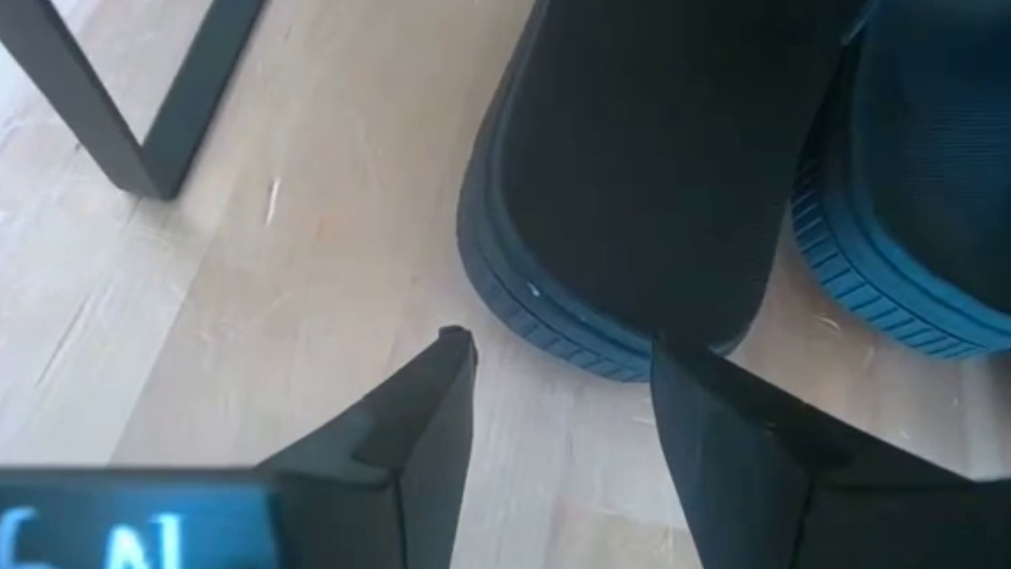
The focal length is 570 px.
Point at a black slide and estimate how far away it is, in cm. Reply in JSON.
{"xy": [659, 95], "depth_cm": 14.3}
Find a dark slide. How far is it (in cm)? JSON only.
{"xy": [924, 201], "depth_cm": 16.2}
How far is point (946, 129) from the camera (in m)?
0.18
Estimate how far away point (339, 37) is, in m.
0.16
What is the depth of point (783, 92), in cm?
15.7
